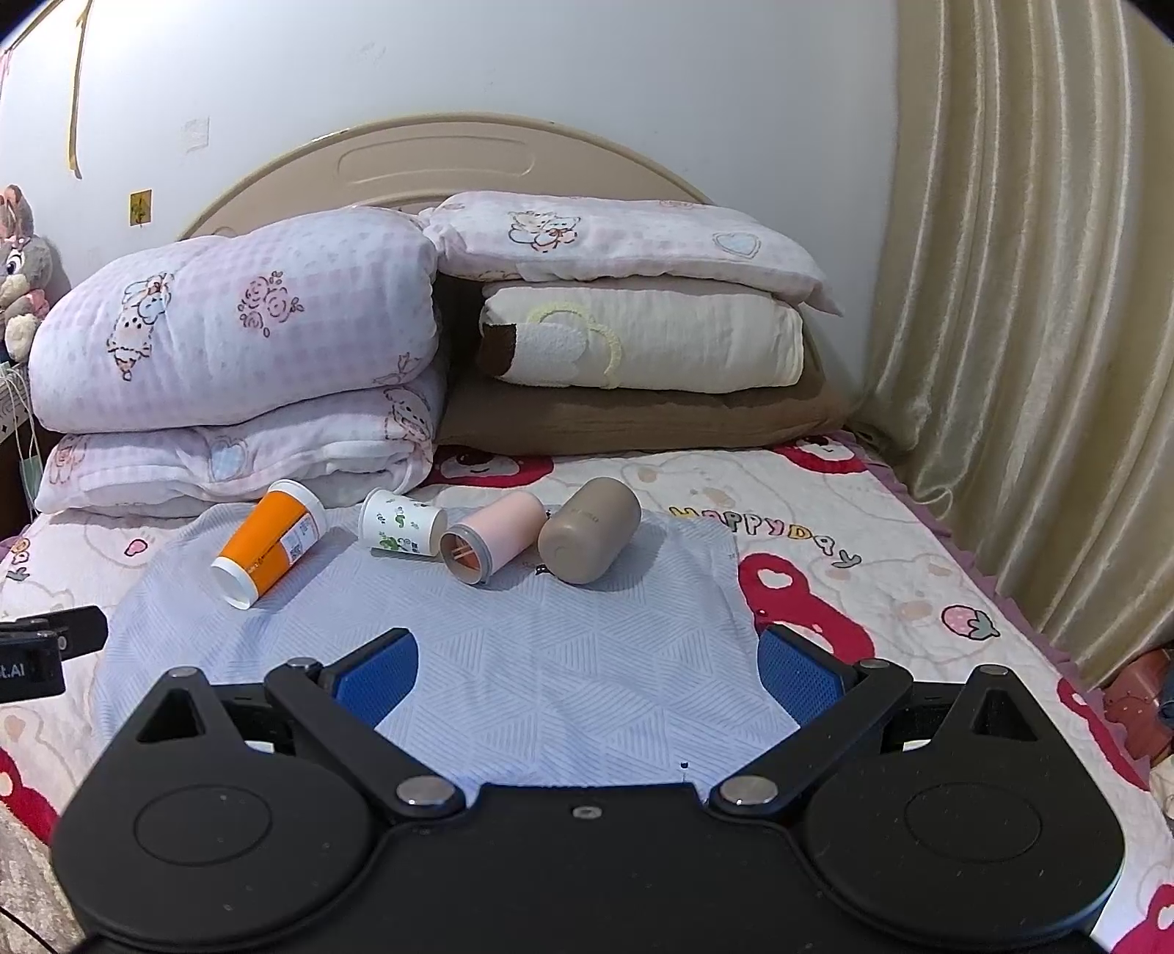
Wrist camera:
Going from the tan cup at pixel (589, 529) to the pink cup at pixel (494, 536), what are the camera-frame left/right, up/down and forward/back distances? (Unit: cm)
left by 9.2 centimetres, then down by 0.8 centimetres, then forward by 1.0 centimetres

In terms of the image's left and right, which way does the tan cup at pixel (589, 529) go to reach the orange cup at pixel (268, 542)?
left

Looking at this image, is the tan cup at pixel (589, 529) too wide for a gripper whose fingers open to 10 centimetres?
no

